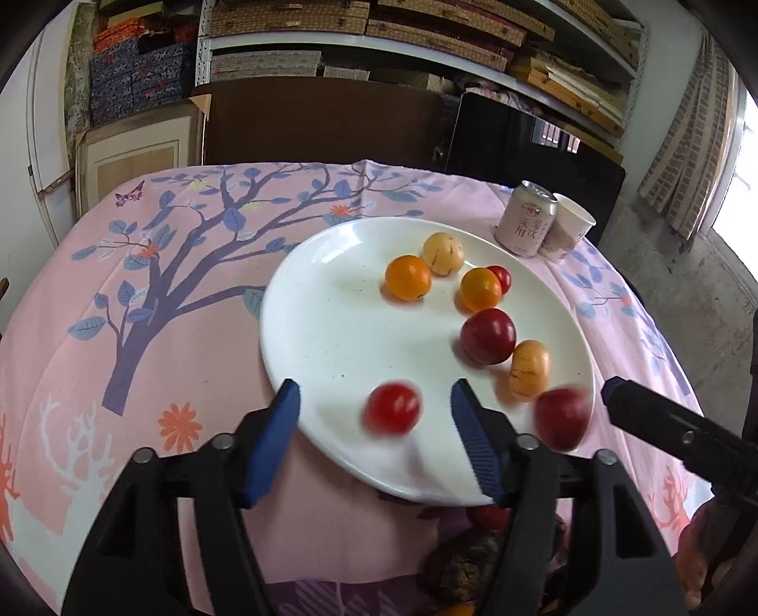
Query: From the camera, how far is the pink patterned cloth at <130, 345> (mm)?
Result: Around 165 millimetres.
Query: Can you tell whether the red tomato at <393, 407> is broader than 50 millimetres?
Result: No.
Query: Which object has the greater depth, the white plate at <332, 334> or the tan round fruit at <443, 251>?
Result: The tan round fruit.
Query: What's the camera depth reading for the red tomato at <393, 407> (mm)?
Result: Around 144 millimetres.
